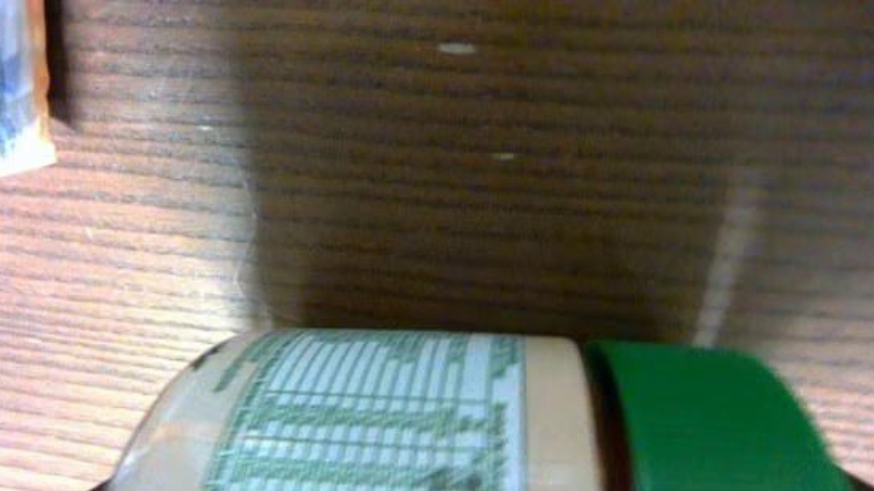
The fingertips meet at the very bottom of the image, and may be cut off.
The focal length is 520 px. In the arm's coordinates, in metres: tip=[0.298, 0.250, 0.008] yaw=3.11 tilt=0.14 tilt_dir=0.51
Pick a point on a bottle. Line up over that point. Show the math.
Bottle: at (417, 463)
Going straight down, the gripper lands at: (456, 400)
Error right in the picture ≈ 0.000 m
Error up in the picture ≈ 0.032 m (measured parallel to the ground, though from here the point appears below the landing spot)
Picture right, in the arm's axes = (cos(yaw), sin(yaw)) = (cos(3.11), sin(3.11)) = (-1.000, 0.032)
Picture up, in the arm's axes = (-sin(yaw), cos(yaw)) = (-0.032, -1.000)
Move = error right × picture right + error up × picture up = 0.000 × (-1.000, 0.032) + 0.032 × (-0.032, -1.000) = (-0.001, -0.032) m
New position = tip + move = (0.298, 0.250) + (-0.001, -0.032) = (0.297, 0.218) m
Length of the move = √((-0.001)² + (-0.032)²) = 0.032 m
Lined up before the move (within 0.02 m)? 0.032 ≥ 0.02, so no
